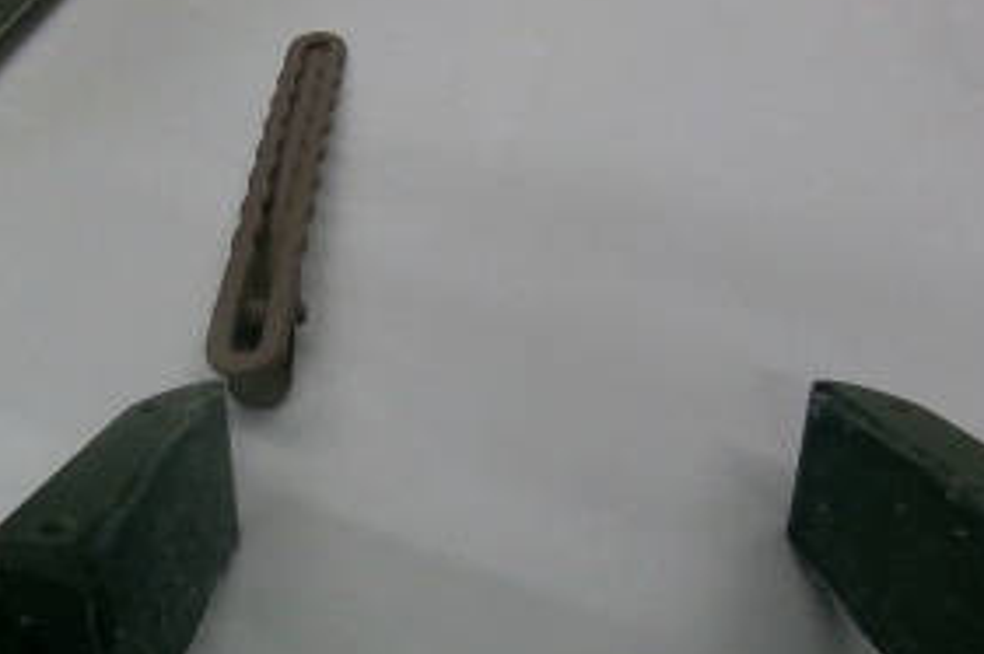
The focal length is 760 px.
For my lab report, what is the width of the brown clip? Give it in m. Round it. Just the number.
0.01
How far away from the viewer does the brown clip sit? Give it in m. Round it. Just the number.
0.12
